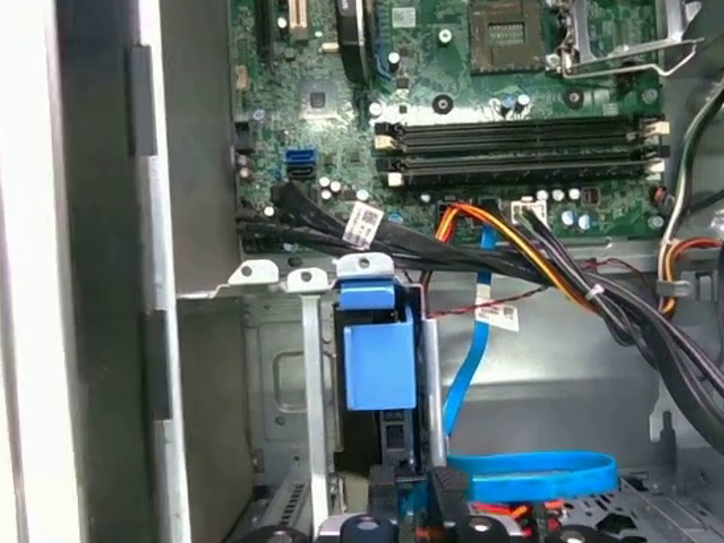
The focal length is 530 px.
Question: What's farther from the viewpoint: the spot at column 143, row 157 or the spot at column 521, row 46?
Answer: spot at column 521, row 46

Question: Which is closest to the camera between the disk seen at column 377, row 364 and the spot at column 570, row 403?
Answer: disk seen at column 377, row 364

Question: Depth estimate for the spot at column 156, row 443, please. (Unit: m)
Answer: 0.151

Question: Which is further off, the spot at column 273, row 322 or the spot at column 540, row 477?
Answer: spot at column 273, row 322

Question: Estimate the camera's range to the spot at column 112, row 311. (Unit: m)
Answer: 0.148

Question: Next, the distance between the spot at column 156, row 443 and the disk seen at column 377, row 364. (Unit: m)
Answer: 0.068

